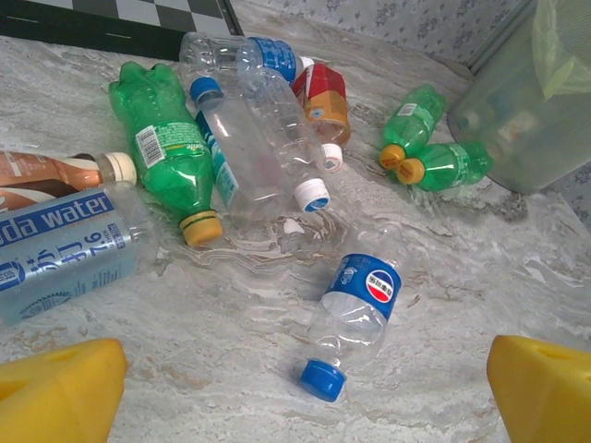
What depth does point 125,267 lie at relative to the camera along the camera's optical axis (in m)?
0.242

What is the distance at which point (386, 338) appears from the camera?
1.104ft

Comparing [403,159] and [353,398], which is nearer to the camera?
[353,398]

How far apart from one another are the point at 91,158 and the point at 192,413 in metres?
0.196

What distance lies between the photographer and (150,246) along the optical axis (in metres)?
0.247

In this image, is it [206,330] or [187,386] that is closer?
[187,386]

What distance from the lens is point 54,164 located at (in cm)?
24.7

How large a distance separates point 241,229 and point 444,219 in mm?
279

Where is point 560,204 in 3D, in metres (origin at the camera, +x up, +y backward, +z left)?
(0.032, -0.640, -0.464)

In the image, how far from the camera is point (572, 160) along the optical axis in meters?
0.528

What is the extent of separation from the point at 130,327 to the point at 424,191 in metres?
0.389

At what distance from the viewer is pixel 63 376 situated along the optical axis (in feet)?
0.234

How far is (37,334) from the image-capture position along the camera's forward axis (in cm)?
22.8

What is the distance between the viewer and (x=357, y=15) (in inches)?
26.92

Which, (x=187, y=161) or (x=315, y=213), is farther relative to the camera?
(x=315, y=213)

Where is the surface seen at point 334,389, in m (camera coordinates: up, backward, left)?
(-0.120, -0.258, -0.025)

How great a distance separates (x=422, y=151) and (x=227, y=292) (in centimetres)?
30.8

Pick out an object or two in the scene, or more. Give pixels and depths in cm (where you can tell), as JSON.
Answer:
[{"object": "blue-labelled water bottle", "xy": [60, 250]}, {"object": "brown bottle", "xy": [55, 170], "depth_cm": 24.6}]
